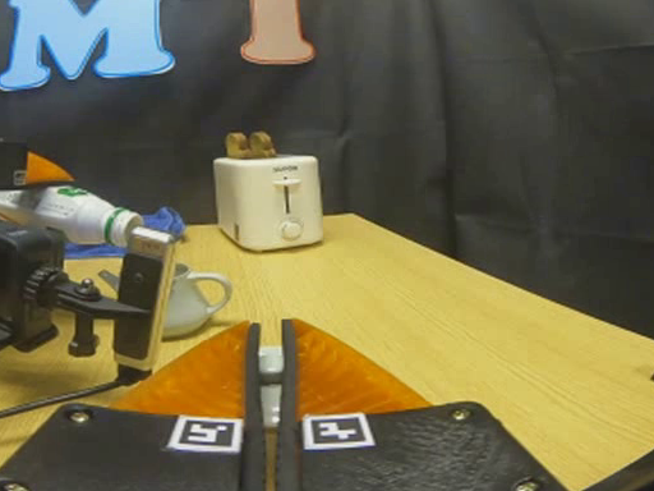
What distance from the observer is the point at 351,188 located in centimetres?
85.1

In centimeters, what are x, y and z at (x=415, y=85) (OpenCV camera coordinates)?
(19.3, -35.4, 77.8)

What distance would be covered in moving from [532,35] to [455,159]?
0.320 meters

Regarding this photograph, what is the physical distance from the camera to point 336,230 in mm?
722

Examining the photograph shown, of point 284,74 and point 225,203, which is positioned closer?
point 225,203

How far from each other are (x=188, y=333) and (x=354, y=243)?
347mm

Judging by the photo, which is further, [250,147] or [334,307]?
[250,147]

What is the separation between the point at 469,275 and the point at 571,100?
433 millimetres

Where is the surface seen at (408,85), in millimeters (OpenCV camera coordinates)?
(178, -356, 784)

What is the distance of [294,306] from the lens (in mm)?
404

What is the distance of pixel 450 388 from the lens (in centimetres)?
25.5

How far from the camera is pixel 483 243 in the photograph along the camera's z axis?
795 millimetres

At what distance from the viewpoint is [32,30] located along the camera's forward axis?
0.554m

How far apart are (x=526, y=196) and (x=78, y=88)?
33.78 inches

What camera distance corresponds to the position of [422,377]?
271 millimetres

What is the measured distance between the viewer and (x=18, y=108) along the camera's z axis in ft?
1.933

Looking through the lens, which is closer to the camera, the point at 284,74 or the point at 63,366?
the point at 63,366

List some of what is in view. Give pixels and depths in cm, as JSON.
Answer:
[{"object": "light wooden table", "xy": [446, 319], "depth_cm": 36.3}]
